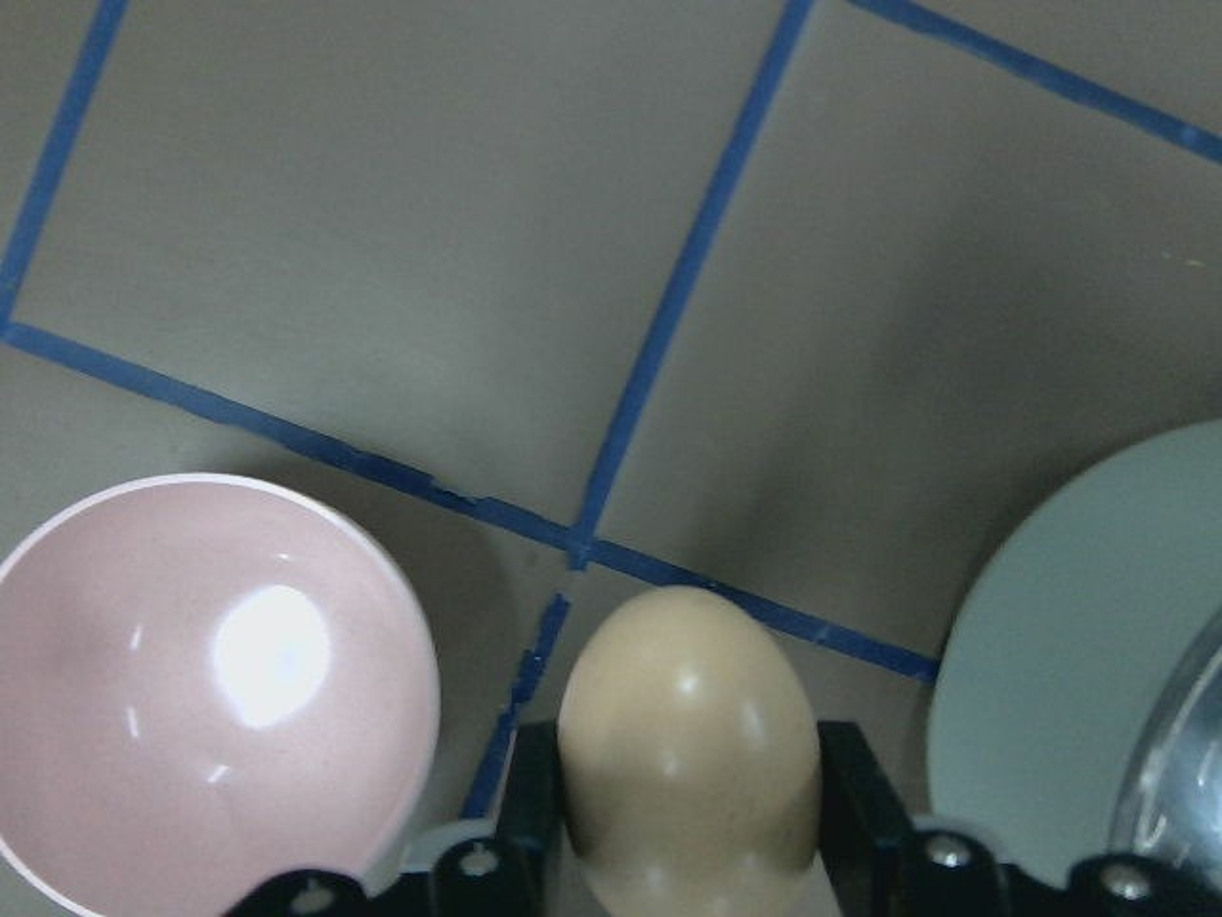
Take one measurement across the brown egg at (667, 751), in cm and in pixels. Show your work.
Real size ≈ 4.1 cm
Edge pixels: (560, 751), (816, 751)
Size in the image = 816 − 560 = 256 px
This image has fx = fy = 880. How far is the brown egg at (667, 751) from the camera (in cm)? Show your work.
Depth = focal length × real size ÷ size in the image = 880 × 4.1 ÷ 256 = 14.1 cm
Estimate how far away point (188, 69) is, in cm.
33.0
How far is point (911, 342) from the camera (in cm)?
35.0
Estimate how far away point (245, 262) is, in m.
0.34
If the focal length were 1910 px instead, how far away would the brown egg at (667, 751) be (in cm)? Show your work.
Depth = focal length × real size ÷ size in the image = 1910 × 4.1 ÷ 256 = 30.6 cm
